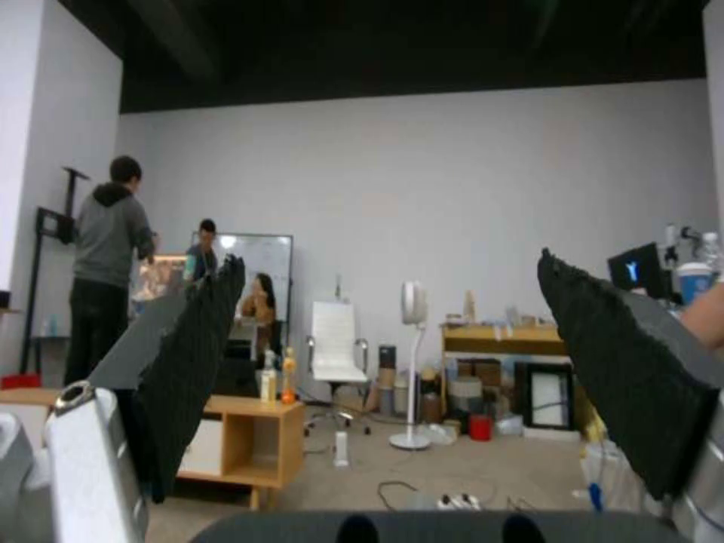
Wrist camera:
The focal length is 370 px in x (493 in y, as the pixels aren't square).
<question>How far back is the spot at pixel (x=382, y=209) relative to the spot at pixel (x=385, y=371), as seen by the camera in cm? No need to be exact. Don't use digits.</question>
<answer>Seventy-four centimetres.</answer>
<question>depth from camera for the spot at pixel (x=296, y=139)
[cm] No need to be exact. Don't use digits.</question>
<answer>Five hundred eight centimetres.</answer>
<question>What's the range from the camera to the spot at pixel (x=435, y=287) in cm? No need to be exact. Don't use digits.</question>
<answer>Four hundred fifty-nine centimetres.</answer>
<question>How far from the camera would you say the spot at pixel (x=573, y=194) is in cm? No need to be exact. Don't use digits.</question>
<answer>Four hundred forty-nine centimetres.</answer>
